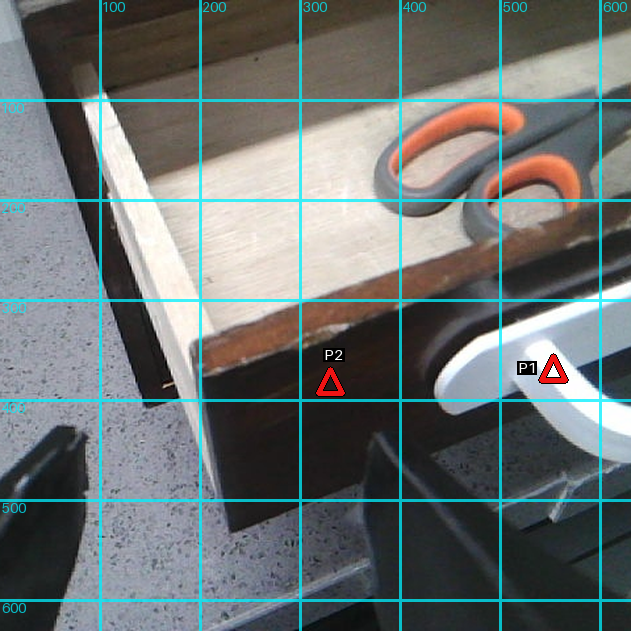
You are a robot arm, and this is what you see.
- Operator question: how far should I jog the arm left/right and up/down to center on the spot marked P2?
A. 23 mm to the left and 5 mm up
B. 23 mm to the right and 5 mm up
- B.
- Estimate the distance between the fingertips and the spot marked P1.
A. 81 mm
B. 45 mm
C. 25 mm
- A.
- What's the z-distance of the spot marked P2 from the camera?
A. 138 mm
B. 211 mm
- A.
